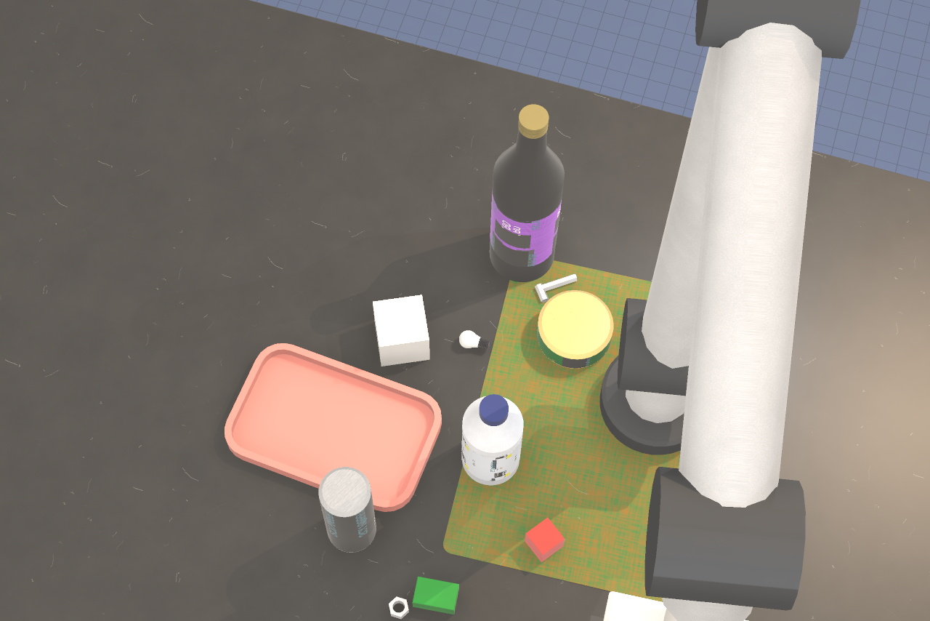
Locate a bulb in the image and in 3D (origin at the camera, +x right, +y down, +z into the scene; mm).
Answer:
(473, 340), at (9, 34, 1827)

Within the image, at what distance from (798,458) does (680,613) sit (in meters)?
0.627

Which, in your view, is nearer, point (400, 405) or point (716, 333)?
point (716, 333)

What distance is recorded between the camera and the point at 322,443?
5.874 ft

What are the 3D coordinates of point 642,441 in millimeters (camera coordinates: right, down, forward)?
(193, 142, 1761)

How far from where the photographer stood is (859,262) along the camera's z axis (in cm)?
189.2

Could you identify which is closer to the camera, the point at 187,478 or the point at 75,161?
the point at 187,478

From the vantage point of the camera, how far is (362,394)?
1815 mm

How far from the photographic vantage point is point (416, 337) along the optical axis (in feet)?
5.862

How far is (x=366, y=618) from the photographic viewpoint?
5.617 ft

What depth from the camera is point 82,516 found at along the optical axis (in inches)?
69.14

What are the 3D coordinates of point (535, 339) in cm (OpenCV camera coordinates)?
(8.0, 3.4, 184.6)

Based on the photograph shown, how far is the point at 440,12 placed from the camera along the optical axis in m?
2.791

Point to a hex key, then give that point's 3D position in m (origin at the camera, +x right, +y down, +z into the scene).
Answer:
(553, 285), at (0.102, -0.029, 1.866)

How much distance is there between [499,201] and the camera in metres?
1.733

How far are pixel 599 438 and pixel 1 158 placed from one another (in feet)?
2.588

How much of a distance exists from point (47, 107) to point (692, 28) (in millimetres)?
1232

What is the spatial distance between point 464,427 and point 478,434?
2.2cm

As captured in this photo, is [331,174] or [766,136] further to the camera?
[331,174]
